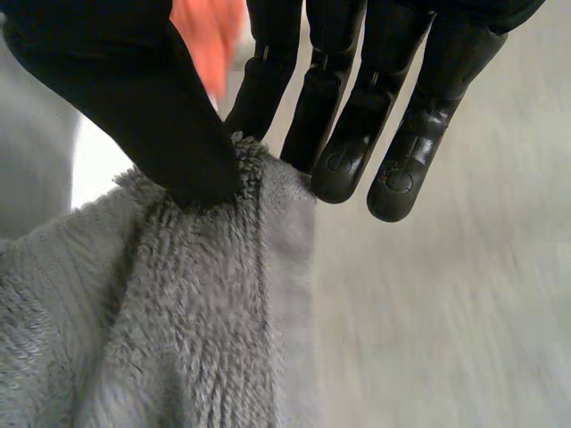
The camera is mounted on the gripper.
- far object the spot at pixel x=357, y=193 vs the spot at pixel x=517, y=407: spot at pixel x=357, y=193
- point-to-point distance the spot at pixel x=345, y=398–the spot at pixel x=471, y=354 (cm): 19
- the spot at pixel x=471, y=354 distance to camera (cm): 49
